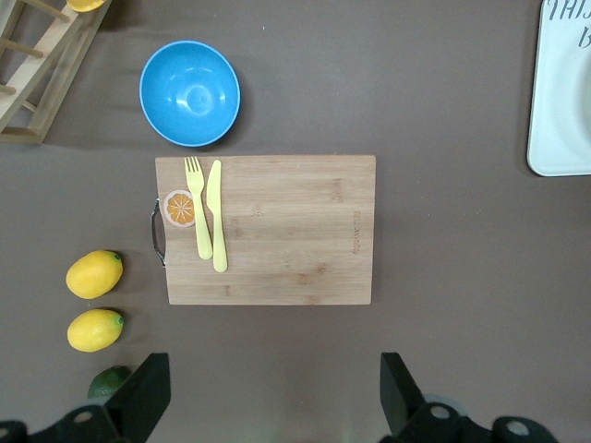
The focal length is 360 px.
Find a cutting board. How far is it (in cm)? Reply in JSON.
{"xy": [298, 211], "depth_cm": 54.8}
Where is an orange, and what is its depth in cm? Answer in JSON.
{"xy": [179, 212], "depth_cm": 54.6}
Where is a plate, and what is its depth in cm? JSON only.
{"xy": [559, 147], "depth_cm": 53.2}
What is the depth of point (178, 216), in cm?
54.8
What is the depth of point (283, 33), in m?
0.51
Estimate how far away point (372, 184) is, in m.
0.54
